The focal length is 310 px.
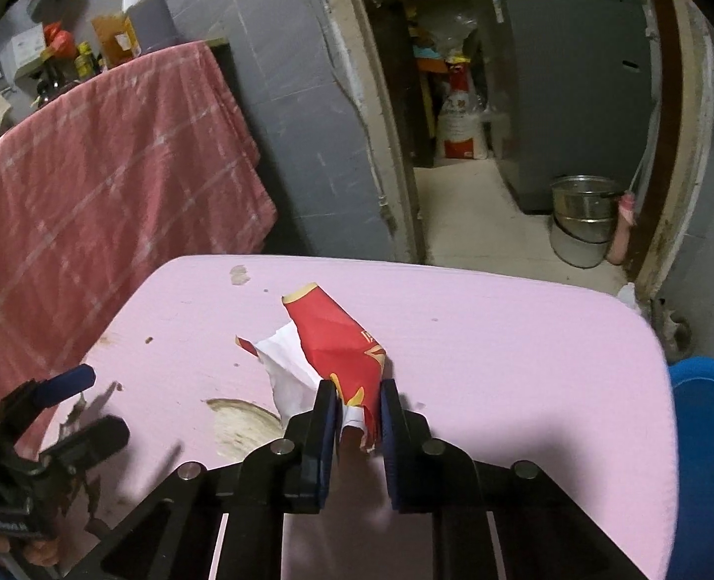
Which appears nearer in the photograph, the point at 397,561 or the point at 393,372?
the point at 397,561

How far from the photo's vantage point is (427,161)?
1.327 m

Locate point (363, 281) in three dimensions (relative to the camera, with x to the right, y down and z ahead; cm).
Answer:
(0.4, -0.5, 19.3)

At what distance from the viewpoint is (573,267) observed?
741 millimetres

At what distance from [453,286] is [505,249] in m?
0.810

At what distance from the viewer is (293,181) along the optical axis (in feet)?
2.111

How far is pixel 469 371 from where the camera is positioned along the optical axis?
0.134m

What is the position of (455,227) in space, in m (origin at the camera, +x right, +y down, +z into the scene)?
(0.333, -0.215, 0.986)

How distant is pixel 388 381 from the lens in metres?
0.115

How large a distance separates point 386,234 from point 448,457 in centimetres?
66.4

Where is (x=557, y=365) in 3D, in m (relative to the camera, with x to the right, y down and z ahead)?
(0.098, 0.035, 0.121)

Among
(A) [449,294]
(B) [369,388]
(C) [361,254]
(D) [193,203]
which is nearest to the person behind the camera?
(B) [369,388]

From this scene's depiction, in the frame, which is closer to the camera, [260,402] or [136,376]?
[260,402]

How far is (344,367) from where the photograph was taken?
0.397 ft

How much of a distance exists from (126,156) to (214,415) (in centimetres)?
34.7

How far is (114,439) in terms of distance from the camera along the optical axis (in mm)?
97

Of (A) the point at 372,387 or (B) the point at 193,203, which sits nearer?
(A) the point at 372,387

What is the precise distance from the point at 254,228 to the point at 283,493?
529 mm

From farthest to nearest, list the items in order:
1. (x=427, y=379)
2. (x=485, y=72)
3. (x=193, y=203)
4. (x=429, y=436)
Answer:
(x=485, y=72) > (x=193, y=203) > (x=427, y=379) > (x=429, y=436)

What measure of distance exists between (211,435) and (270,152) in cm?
60.1

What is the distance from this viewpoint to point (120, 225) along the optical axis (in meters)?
0.283

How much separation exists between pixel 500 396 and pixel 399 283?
91 mm

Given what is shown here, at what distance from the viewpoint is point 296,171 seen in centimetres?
62.3
